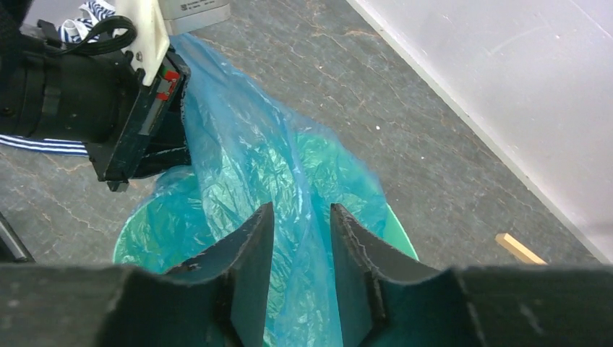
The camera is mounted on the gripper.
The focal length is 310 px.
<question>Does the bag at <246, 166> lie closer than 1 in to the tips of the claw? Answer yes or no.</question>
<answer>No</answer>
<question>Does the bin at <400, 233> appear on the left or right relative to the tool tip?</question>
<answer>Right</answer>
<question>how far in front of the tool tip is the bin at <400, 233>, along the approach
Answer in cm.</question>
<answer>4.4 cm</answer>
